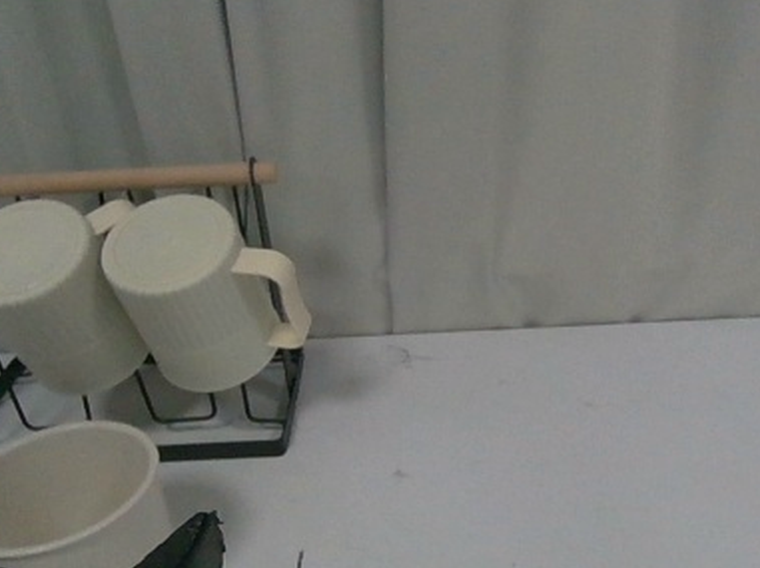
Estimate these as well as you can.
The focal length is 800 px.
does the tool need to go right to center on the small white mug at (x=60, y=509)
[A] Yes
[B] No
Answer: B
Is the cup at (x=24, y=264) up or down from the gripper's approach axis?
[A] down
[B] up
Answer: A
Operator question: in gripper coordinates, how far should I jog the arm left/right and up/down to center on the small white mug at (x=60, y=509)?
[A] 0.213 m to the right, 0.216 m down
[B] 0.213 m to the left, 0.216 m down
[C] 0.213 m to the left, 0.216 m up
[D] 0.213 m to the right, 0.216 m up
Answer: B
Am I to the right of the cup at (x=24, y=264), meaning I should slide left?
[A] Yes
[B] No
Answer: A
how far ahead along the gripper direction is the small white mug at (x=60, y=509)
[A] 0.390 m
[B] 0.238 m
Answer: B
